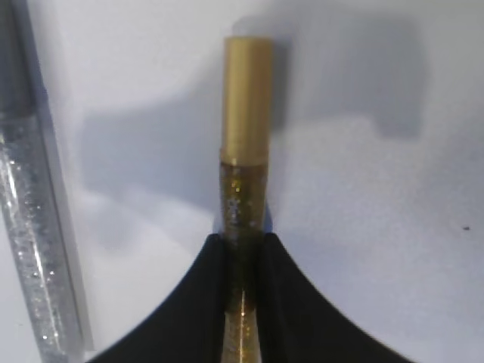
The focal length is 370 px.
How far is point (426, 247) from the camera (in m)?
0.117
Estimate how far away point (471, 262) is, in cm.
11.8
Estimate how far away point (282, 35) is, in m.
0.098
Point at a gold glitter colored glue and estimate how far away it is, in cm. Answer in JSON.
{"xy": [247, 82], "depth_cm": 9.3}
